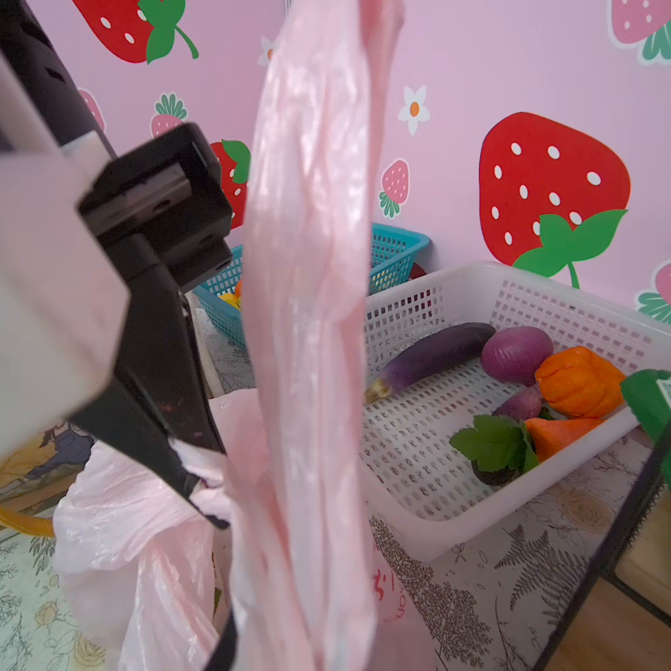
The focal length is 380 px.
Prompt: Which direction, right or left as seen by the camera, moves the carrot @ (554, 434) horizontally farther from the eggplant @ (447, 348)?
A) left
B) right
Response: B) right

Prompt: From the camera's view, which side of the eggplant, right or left, is farther from the gripper?
A) left
B) right
Response: B) right

Prompt: Using clock directions with 12 straight ahead, is the carrot nearer 9 o'clock or 3 o'clock for someone behind the camera facing the same way?
A) 9 o'clock
B) 3 o'clock
Response: B) 3 o'clock

Prompt: Which border of the frame, left or right, lies furthest from the onion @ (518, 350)?
A) left
B) right
Response: A) left

Prompt: Judging sizes from this photo as if everything were the same distance away, would you underestimate or overestimate the size of the carrot relative to the eggplant?
A) overestimate
B) underestimate
Response: A) overestimate

